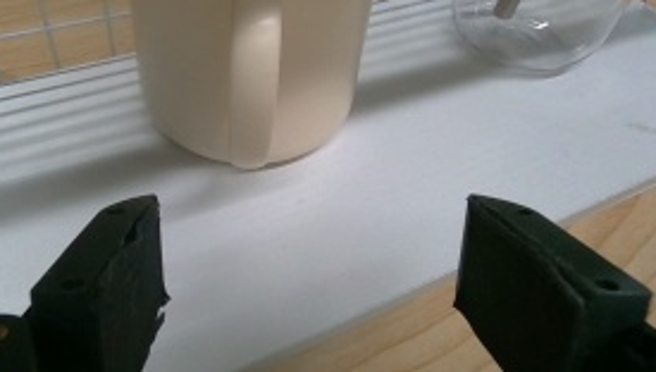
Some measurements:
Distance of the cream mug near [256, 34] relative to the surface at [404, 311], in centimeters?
11.0 cm.
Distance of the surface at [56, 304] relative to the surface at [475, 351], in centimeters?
14.7 cm.
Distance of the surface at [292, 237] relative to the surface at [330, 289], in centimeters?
2.3 cm.
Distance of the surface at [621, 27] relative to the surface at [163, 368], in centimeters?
29.1 cm.
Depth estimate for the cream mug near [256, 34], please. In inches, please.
4.7 in.
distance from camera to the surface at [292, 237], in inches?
6.9 in.
